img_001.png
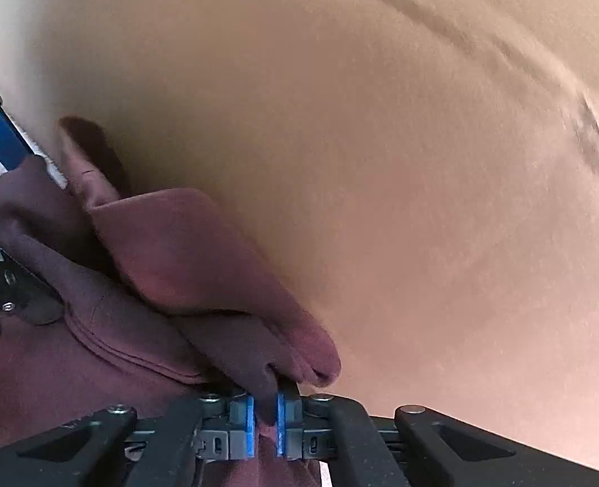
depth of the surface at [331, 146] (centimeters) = 14.9
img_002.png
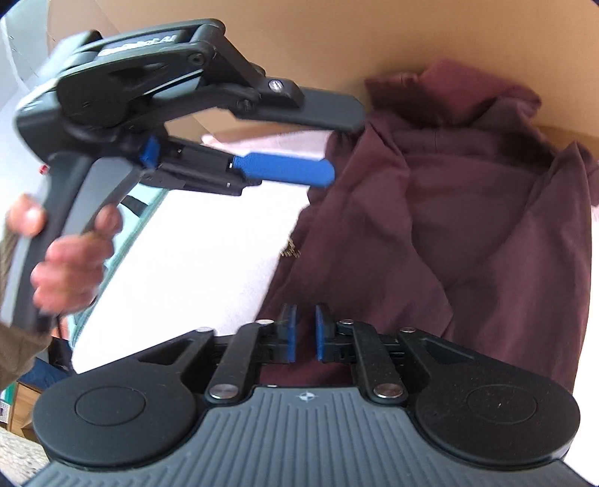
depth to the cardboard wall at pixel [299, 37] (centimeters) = 23.8
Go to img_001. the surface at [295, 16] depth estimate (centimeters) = 13.1
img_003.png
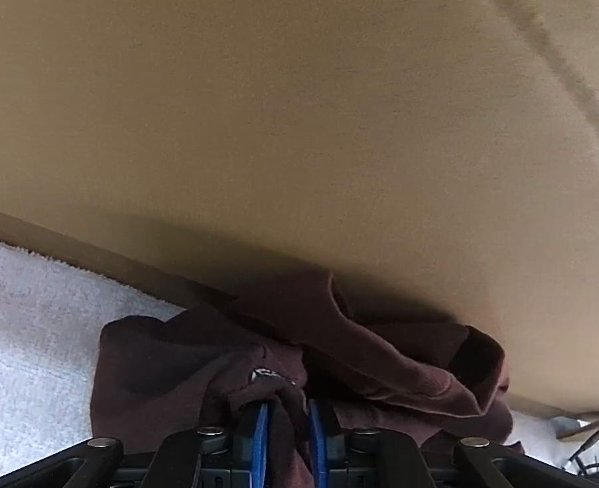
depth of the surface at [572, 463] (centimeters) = 36.6
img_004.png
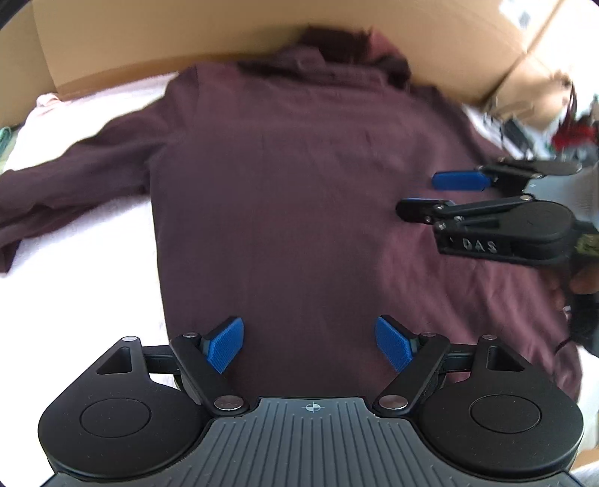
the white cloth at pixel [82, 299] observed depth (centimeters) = 14.1
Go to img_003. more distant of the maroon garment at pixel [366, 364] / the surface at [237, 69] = maroon garment at pixel [366, 364]
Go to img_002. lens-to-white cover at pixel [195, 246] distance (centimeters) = 34.3
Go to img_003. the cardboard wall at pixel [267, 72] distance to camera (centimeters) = 9.1
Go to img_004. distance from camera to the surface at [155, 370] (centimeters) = 8.4
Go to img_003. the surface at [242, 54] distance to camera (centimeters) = 8.7
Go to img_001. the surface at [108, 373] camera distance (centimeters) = 15.5
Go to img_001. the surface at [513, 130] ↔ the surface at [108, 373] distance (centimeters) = 17.2
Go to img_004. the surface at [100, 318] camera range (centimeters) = 14.0
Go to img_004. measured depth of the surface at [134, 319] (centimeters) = 14.7
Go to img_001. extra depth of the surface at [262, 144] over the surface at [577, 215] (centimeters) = 6.1
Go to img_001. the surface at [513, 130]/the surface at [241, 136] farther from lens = surface at [241, 136]
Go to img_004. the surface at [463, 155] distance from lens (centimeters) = 29.1
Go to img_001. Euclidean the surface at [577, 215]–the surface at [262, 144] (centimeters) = 11.9
